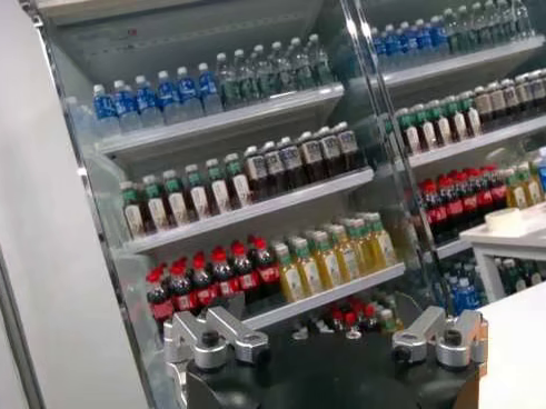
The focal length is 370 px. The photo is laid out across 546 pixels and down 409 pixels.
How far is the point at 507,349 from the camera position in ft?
1.387

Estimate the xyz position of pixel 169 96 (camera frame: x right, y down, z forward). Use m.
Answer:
(-0.350, -0.369, 1.279)

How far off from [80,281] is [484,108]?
6.138 ft

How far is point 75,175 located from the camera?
1.717 meters

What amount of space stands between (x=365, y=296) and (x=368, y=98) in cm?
75.8

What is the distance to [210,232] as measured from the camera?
1475 mm

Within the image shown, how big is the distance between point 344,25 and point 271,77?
0.304 m

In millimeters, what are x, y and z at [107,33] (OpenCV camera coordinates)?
(-560, -578, 1284)

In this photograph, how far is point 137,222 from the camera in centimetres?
119.5

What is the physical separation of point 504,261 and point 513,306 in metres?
0.969

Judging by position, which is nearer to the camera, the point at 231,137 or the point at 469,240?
the point at 469,240

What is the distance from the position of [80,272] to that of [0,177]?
1.772ft

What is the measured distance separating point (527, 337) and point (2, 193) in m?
1.954

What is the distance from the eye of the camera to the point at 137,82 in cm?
127.5

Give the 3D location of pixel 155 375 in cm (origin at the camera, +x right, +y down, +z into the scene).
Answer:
(-35.1, 51.0, 110.8)

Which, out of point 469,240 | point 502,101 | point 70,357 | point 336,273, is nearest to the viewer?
point 469,240

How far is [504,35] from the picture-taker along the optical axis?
4.836 ft

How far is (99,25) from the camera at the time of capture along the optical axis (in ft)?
4.081

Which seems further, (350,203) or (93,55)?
(350,203)

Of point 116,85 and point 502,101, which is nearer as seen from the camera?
point 116,85

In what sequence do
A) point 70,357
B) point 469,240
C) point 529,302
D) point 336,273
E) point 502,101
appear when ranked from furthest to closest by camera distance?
point 70,357 → point 502,101 → point 336,273 → point 469,240 → point 529,302

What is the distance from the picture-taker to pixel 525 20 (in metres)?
1.480

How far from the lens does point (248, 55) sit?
1.416 metres
